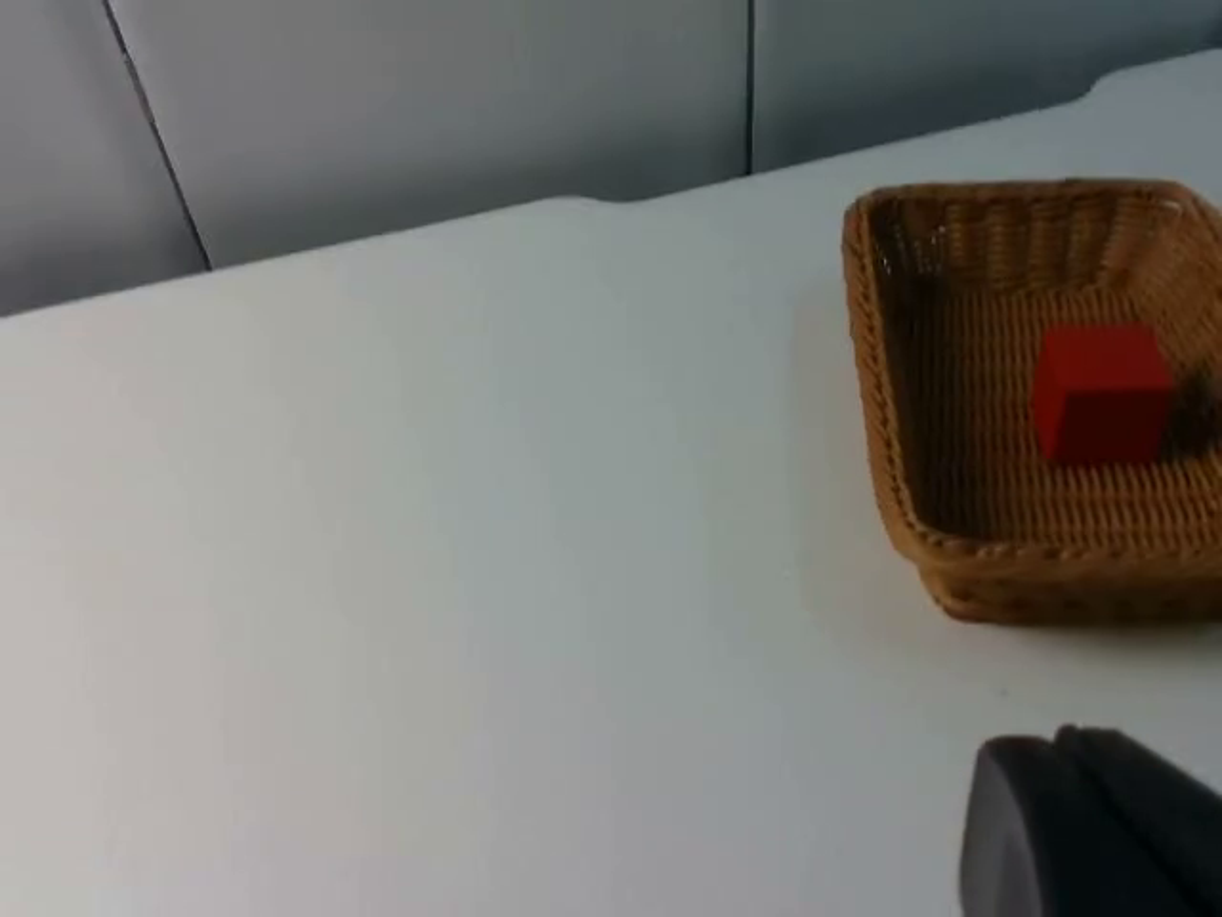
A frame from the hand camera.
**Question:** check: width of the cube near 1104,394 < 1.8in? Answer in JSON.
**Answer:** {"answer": false}

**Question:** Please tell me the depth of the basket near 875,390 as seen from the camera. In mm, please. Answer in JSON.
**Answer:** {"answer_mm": 561}

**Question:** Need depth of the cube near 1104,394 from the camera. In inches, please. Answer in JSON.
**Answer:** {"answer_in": 21.5}

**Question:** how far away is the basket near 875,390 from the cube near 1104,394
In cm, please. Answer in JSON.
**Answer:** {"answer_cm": 10.3}

